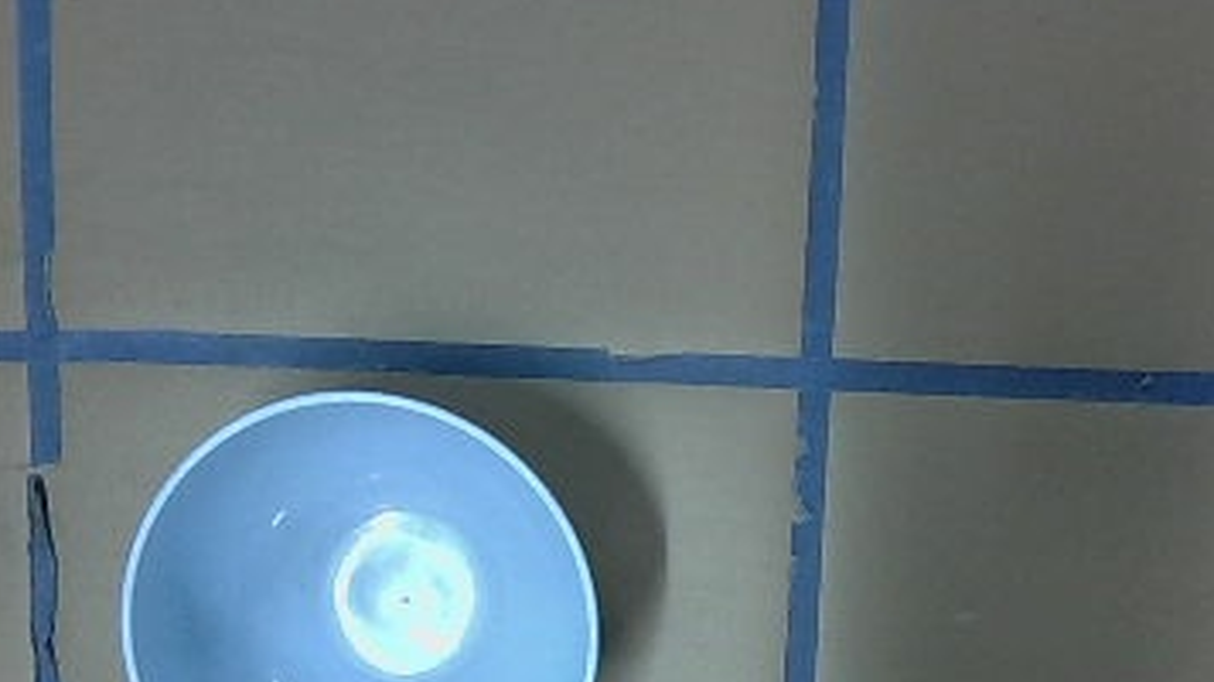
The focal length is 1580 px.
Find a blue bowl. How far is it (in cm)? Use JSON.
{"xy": [363, 622], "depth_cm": 50.1}
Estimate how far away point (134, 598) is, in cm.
45.2
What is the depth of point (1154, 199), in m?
0.478
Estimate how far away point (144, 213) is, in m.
0.491
